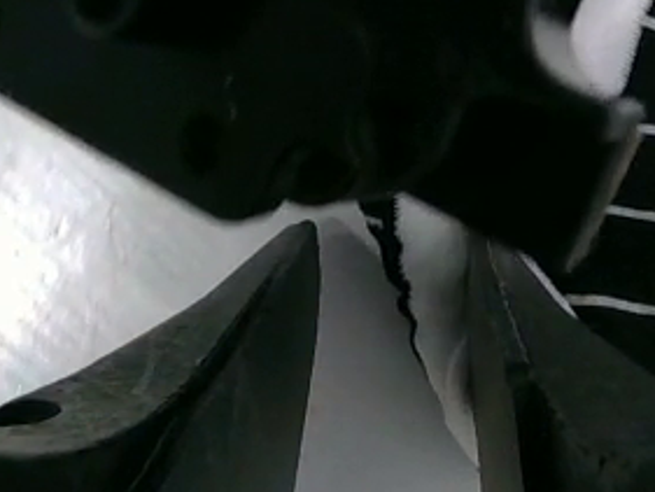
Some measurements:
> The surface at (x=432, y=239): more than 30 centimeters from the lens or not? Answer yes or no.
no
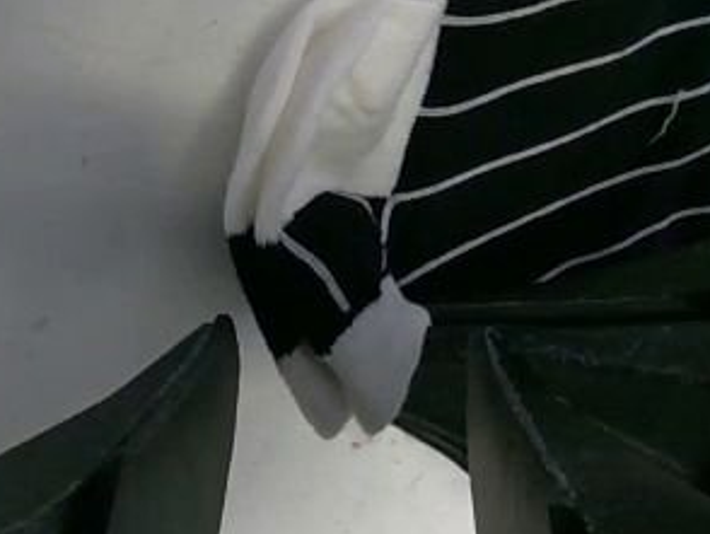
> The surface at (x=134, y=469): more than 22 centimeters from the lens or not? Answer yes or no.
no
